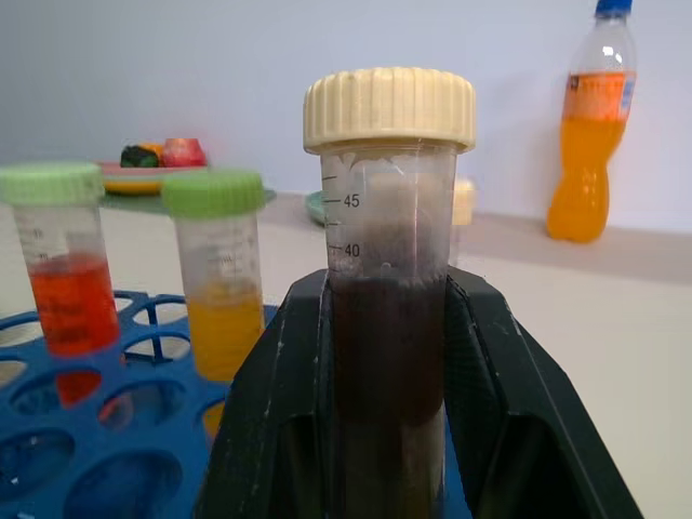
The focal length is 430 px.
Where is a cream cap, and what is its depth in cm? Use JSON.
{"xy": [373, 103], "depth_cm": 6.9}
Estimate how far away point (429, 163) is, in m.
0.07
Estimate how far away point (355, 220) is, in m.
0.08
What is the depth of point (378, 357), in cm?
8.1
